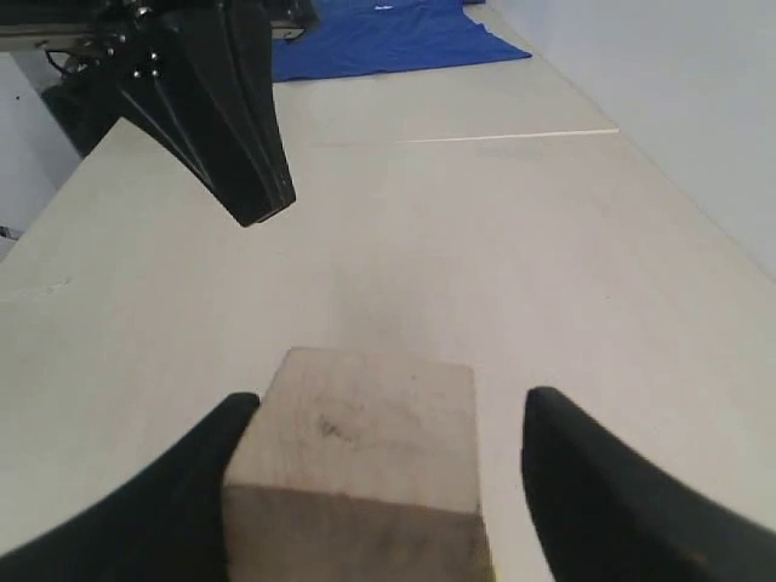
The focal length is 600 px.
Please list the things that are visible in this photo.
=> A wooden block, black gripper fingers, part of another black robotic device, a blue cloth, a pale tabletop and a white wall are visible.
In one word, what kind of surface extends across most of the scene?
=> Table
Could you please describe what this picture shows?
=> The picture shows a wooden block between two dark gripper fingers above a pale tabletop, with another black robotic device at the upper left and a blue cloth in the background.
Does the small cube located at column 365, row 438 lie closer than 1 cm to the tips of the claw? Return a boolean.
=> false
